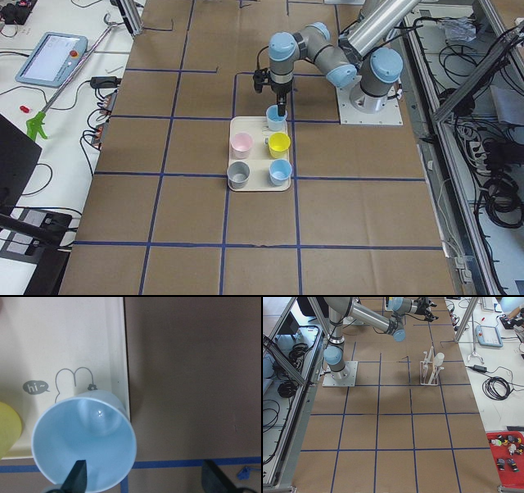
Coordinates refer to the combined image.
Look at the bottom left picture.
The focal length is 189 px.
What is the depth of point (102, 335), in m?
0.200
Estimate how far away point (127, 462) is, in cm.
14.6
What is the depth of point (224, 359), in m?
0.211
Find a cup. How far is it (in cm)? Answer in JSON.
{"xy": [83, 443], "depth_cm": 19.6}
